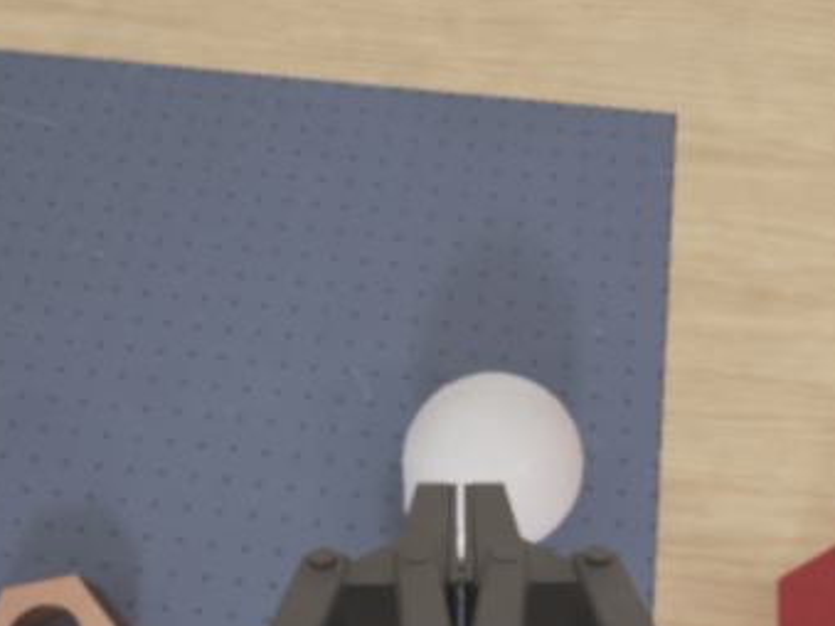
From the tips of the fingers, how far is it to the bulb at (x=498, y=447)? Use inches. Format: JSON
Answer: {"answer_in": 3.4}
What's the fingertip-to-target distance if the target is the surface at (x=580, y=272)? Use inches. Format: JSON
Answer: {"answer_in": 7.5}
